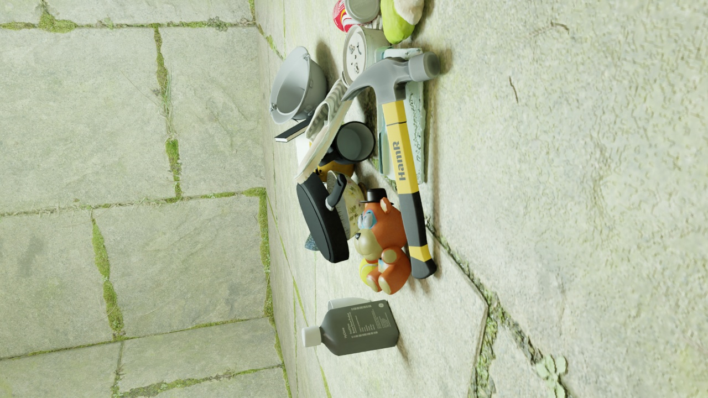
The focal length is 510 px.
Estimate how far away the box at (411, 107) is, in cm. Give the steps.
Edges: (391, 47), (393, 180)
True size ≈ 20.4 cm
Size in pixels = sqrt((393 - 391)^2 + (180 - 47)^2) = 133 px
Distance = focal length * true size / size in pixels = 510 * 20.4 / 133 = 78.2 cm
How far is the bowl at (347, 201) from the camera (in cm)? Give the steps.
Edges: (329, 171), (354, 235)
True size ≈ 14.1 cm
Size in pixels = sqrt((354 - 329)^2 + (235 - 171)^2) = 69 px
Distance = focal length * true size / size in pixels = 510 * 14.1 / 69 = 104.2 cm
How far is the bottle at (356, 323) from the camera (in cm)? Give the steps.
Edges: (301, 336), (395, 321)
True size ≈ 18.0 cm
Size in pixels = sqrt((395 - 301)^2 + (336 - 321)^2) = 95 px
Distance = focal length * true size / size in pixels = 510 * 18.0 / 95 = 96.6 cm
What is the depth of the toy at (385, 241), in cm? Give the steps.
Edges: (370, 189), (389, 294)
True size ≈ 17.9 cm
Size in pixels = sqrt((389 - 370)^2 + (294 - 189)^2) = 107 px
Distance = focal length * true size / size in pixels = 510 * 17.9 / 107 = 85.3 cm
